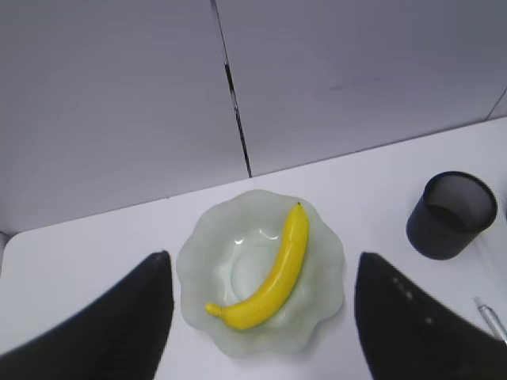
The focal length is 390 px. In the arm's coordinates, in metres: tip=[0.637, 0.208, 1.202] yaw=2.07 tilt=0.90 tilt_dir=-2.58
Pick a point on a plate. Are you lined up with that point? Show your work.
Plate: at (321, 297)
Where the gripper would land, going straight down: (283, 374)
Gap right in the picture ≈ 0.051 m
Gap up in the picture ≈ 0.085 m
Picture right, in the arm's axes = (cos(yaw), sin(yaw)) = (cos(2.07), sin(2.07)) = (-0.479, 0.878)
Picture up, in the arm's axes = (-sin(yaw), cos(yaw)) = (-0.878, -0.479)
Move = gap right × picture right + gap up × picture up = 0.051 × (-0.479, 0.878) + 0.085 × (-0.878, -0.479) = (-0.099, 0.004) m
Target = tip + move = (0.637, 0.208) + (-0.099, 0.004) = (0.538, 0.212) m
Distance to move = √((-0.099)² + 0.004²) = 0.099 m
Lined up (within 0.02 m)? 0.099 ≥ 0.02, so no
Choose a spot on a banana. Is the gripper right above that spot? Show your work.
Banana: at (273, 277)
Where the gripper would land, going straight down: (283, 374)
Gap right in the picture ≈ -0.008 m
Gap up in the picture ≈ 0.110 m
Picture right, in the arm's axes = (cos(yaw), sin(yaw)) = (cos(2.07), sin(2.07)) = (-0.479, 0.878)
Picture up, in the arm's axes = (-sin(yaw), cos(yaw)) = (-0.878, -0.479)
Move = gap right × picture right + gap up × picture up = -0.008 × (-0.479, 0.878) + 0.110 × (-0.878, -0.479) = (-0.093, -0.060) m
Target = tip + move = (0.637, 0.208) + (-0.093, -0.060) = (0.544, 0.148) m
Distance to move = √((-0.093)² + (-0.060)²) = 0.111 m
Lined up (within 0.02 m)? 0.111 ≥ 0.02, so no
